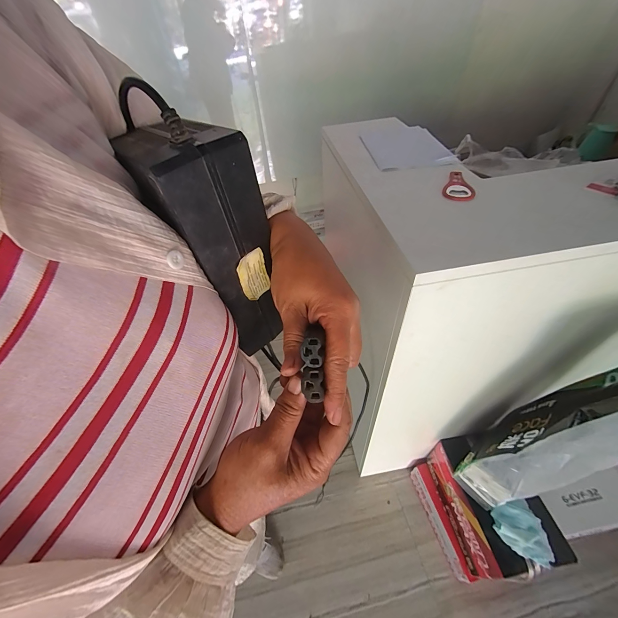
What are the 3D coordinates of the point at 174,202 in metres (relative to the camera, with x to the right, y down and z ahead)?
(-0.085, -0.067, 0.174)

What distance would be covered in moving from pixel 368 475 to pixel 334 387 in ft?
3.688

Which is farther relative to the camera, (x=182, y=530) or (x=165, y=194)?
(x=182, y=530)

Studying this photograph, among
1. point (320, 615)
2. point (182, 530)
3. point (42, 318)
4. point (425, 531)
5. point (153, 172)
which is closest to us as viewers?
point (42, 318)

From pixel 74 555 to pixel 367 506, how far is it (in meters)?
1.162

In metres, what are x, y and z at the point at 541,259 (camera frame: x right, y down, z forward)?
(0.280, -0.060, 0.332)

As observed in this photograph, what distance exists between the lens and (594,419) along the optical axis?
40.9 centimetres

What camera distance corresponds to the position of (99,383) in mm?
152

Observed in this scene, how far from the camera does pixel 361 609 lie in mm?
881

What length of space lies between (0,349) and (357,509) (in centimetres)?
123.0

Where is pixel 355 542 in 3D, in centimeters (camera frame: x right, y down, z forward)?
(16.5, 83.2, 98.1)

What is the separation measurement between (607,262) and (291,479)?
0.464 meters

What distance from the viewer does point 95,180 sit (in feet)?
0.503

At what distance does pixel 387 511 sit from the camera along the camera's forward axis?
3.409ft

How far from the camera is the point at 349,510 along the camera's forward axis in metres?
1.050

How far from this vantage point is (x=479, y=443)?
2.873 feet

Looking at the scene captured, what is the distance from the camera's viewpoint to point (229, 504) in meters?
0.197

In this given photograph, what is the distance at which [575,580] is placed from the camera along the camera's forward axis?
870 mm

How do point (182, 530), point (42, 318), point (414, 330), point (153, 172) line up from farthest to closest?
point (414, 330) → point (182, 530) → point (153, 172) → point (42, 318)

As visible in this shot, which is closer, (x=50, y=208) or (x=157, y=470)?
(x=50, y=208)

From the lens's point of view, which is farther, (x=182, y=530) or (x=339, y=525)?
(x=339, y=525)

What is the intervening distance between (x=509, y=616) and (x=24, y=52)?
150.0cm

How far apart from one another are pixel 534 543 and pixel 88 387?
1007 mm
